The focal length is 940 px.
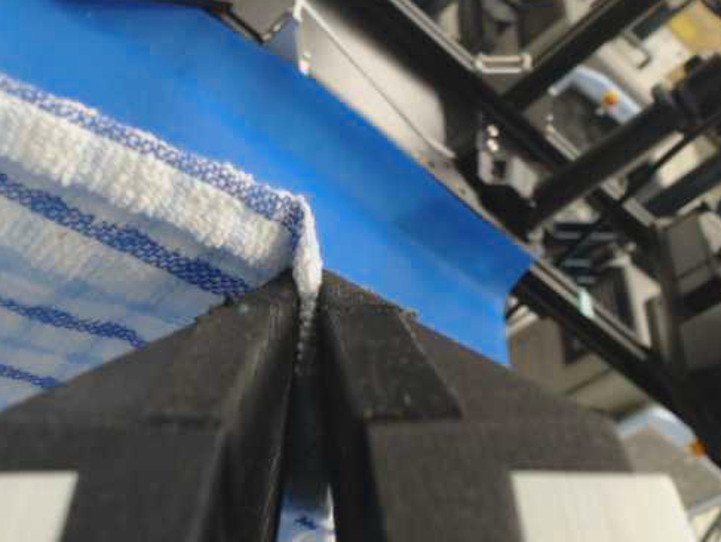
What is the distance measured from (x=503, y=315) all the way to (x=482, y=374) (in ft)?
1.36

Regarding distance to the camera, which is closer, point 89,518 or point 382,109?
point 89,518

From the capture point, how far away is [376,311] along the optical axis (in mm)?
134

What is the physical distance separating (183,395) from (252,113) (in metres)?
0.37

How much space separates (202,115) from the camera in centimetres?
42.7

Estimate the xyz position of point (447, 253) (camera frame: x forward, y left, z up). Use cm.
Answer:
(50.5, -4.6, 0.9)

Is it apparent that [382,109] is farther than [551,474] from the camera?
Yes

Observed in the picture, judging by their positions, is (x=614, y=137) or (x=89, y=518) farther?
(x=614, y=137)

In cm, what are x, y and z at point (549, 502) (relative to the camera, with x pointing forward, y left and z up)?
(7.4, -1.5, -1.8)

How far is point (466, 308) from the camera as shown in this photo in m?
0.49

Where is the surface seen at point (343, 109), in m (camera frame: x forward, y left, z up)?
(0.475, 0.009, 0.081)

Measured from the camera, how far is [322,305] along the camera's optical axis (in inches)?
5.56

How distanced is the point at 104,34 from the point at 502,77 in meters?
0.32

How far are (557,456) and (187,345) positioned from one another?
51mm

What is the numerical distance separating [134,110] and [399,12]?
0.27 metres

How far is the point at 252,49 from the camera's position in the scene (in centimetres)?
46.1

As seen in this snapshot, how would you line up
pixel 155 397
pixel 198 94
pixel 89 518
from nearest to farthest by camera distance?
pixel 89 518 < pixel 155 397 < pixel 198 94

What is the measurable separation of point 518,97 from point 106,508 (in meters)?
0.61

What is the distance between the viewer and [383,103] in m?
0.56

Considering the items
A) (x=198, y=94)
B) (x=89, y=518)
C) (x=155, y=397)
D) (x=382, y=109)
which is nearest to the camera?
(x=89, y=518)

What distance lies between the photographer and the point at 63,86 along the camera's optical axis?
370 millimetres

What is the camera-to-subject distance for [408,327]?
0.12 m

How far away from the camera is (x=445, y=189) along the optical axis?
504mm
